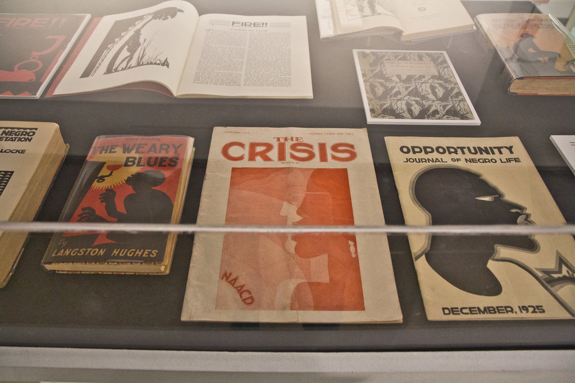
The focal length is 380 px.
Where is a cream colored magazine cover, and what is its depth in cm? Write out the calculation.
Position in the image: (290, 258)
Opposite edges: (266, 129), (313, 321)
Size in the image = sqrt((313 - 266)^2 + (321 - 129)^2) = 198 px
Real size ≈ 21.7 cm
Depth = focal length * real size / size in the image = 380 * 21.7 / 198 = 41.6 cm
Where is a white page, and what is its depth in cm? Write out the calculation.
Position in the image: (249, 58)
Opposite edges: (188, 60), (309, 55)
Size in the image = sqrt((309 - 188)^2 + (60 - 55)^2) = 121 px
Real size ≈ 19.5 cm
Depth = focal length * real size / size in the image = 380 * 19.5 / 121 = 61.2 cm
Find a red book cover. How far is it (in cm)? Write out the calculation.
Position in the image: (125, 200)
Opposite edges: (73, 262), (179, 135)
Size in the image = sqrt((179 - 73)^2 + (262 - 135)^2) = 165 px
Real size ≈ 19.1 cm
Depth = focal length * real size / size in the image = 380 * 19.1 / 165 = 44.0 cm
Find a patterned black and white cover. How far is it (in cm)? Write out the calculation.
Position in the image: (412, 88)
Opposite edges: (357, 71), (474, 109)
Size in the image = sqrt((474 - 357)^2 + (109 - 71)^2) = 123 px
Real size ≈ 18.4 cm
Depth = focal length * real size / size in the image = 380 * 18.4 / 123 = 56.8 cm
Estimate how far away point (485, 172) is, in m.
0.481
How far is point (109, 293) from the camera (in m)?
0.399
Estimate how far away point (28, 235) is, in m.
0.414
